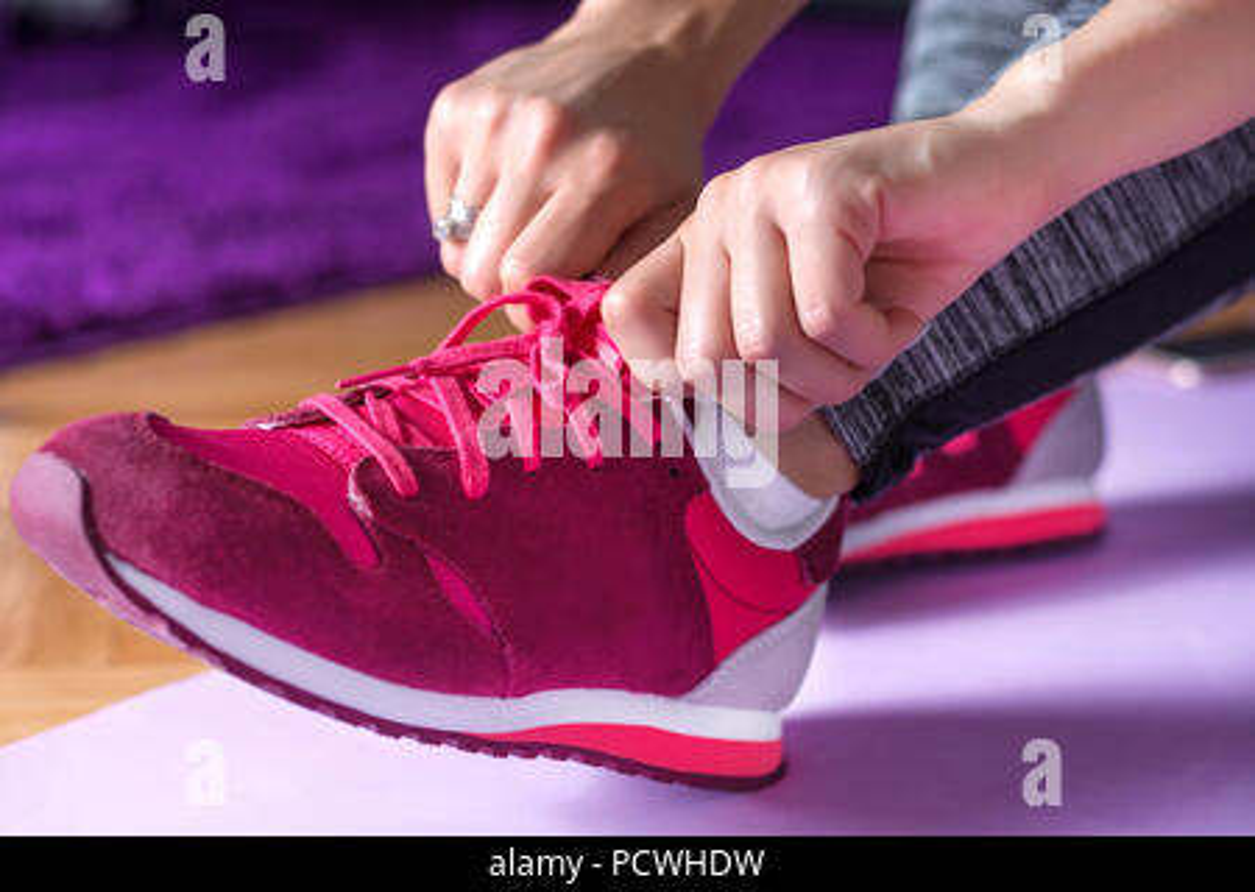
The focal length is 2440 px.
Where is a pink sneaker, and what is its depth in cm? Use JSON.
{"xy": [453, 564], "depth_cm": 75.1}
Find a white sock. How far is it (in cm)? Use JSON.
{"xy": [759, 491], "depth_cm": 80.1}
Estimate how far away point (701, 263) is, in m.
0.705
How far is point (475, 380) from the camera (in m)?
0.799
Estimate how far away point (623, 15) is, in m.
0.925
